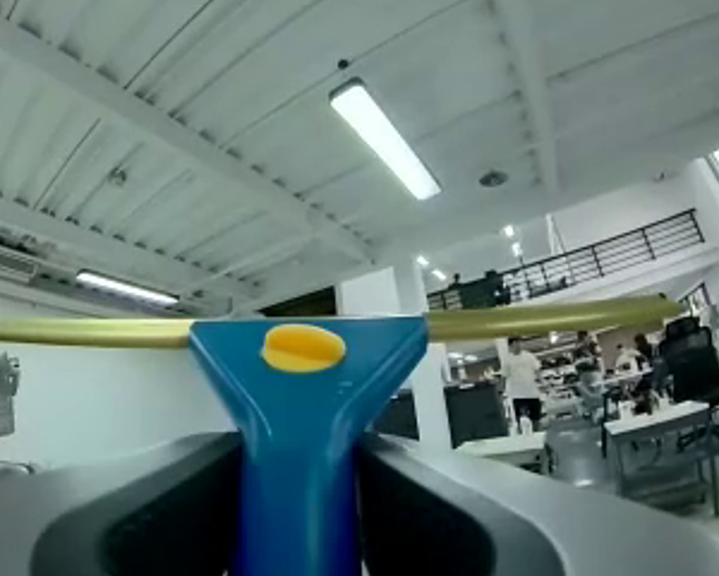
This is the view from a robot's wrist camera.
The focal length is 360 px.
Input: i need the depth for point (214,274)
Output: 3.92 m
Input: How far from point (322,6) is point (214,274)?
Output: 3.15 m
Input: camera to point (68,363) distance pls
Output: 3.70 m
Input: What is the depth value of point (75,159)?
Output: 2.00 m
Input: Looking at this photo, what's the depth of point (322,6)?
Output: 1.43 m
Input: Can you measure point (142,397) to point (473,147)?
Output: 5.07 m
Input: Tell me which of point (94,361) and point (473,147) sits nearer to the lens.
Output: Point (473,147)
